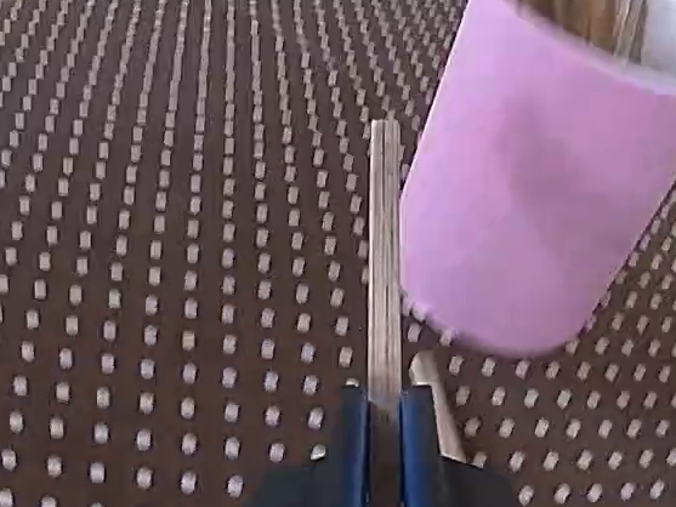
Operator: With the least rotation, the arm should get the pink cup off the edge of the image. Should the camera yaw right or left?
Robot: Left.
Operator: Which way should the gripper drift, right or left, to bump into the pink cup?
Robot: Right.
